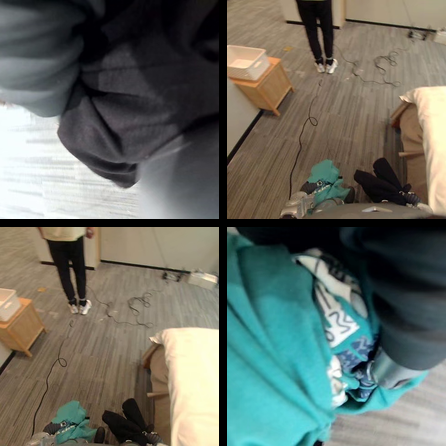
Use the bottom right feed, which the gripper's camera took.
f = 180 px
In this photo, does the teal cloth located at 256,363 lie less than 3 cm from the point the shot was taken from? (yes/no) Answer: No
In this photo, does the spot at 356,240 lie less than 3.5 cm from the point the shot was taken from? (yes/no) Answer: No
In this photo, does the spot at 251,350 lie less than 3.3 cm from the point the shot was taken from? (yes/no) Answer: No
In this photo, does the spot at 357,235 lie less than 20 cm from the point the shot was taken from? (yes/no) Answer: Yes
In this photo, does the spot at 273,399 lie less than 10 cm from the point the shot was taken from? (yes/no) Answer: Yes
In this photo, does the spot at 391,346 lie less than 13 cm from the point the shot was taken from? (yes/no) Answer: Yes
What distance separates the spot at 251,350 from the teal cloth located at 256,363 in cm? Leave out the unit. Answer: 0.5
